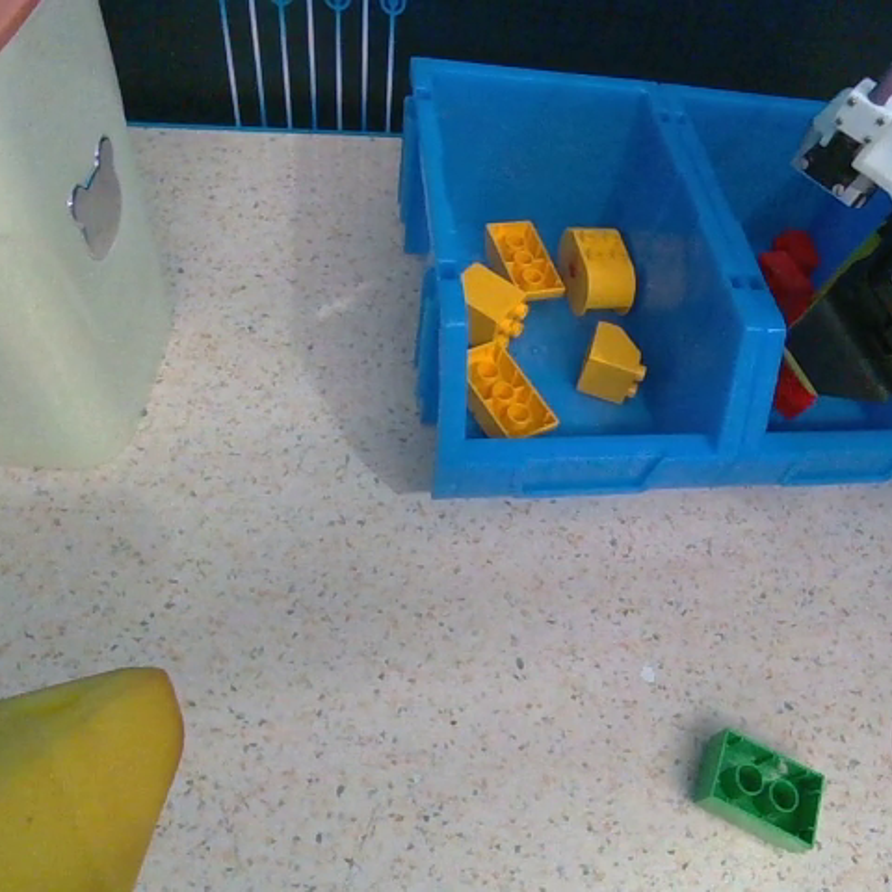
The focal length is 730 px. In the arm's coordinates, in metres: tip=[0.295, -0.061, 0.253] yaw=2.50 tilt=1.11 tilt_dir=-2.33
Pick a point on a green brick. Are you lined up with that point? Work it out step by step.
Green brick: at (749, 785)
Spot straight below the gripper: (403, 877)
Gap right in the image ~ 0.145 m
Gap up in the image ~ 0.038 m
Image right, in the arm's axes = (cos(yaw), sin(yaw)) = (cos(2.50), sin(2.50)) = (-0.801, 0.598)
Image up, in the arm's axes = (-sin(yaw), cos(yaw)) = (-0.598, -0.801)
Move = gap right * image right + gap up * image up = 0.145 * (-0.801, 0.598) + 0.038 * (-0.598, -0.801) = (-0.139, 0.056) m
Goal = tip + move = (0.295, -0.061) + (-0.139, 0.056) = (0.156, -0.005) m
Length of the move = sqrt((-0.139)**2 + 0.056**2) = 0.150 m
Lined up (within 0.02 m)? 0.150 >= 0.02, so no
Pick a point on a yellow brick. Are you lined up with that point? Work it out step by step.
Yellow brick: at (612, 372)
Spot straight below the gripper: (403, 877)
Gap right in the image ~ 0.091 m
Gap up in the image ~ 0.251 m
Image right, in the arm's axes = (cos(yaw), sin(yaw)) = (cos(2.50), sin(2.50)) = (-0.801, 0.598)
Image up, in the arm's axes = (-sin(yaw), cos(yaw)) = (-0.598, -0.801)
Move = gap right * image right + gap up * image up = 0.091 * (-0.801, 0.598) + 0.251 * (-0.598, -0.801) = (-0.223, -0.147) m
Goal = tip + move = (0.295, -0.061) + (-0.223, -0.147) = (0.072, -0.208) m
Length of the move = sqrt((-0.223)**2 + (-0.147)**2) = 0.267 m
Lined up (within 0.02 m)? 0.267 >= 0.02, so no
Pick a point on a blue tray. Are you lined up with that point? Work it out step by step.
Blue tray: at (682, 168)
Spot straight below the gripper: (403, 877)
Gap right in the image ~ 0.110 m
Gap up in the image ~ 0.331 m
Image right, in the arm's axes = (cos(yaw), sin(yaw)) = (cos(2.50), sin(2.50)) = (-0.801, 0.598)
Image up, in the arm's axes = (-sin(yaw), cos(yaw)) = (-0.598, -0.801)
Move = gap right * image right + gap up * image up = 0.110 * (-0.801, 0.598) + 0.331 * (-0.598, -0.801) = (-0.286, -0.199) m
Goal = tip + move = (0.295, -0.061) + (-0.286, -0.199) = (0.009, -0.260) m
Length of the move = sqrt((-0.286)**2 + (-0.199)**2) = 0.348 m
Lined up (within 0.02 m)? 0.348 >= 0.02, so no
